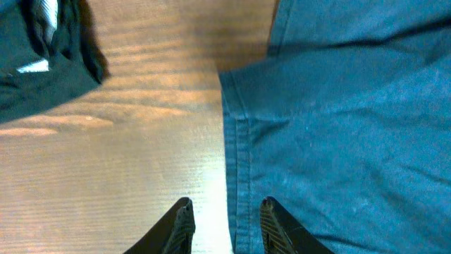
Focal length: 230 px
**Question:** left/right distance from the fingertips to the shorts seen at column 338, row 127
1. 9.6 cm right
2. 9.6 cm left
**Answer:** 1

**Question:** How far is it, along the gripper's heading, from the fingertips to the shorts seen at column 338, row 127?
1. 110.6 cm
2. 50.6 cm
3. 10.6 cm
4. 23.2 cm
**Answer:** 3

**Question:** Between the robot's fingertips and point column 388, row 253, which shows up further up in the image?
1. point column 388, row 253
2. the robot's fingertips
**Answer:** 2

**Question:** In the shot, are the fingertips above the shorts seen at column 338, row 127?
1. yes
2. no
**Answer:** 2

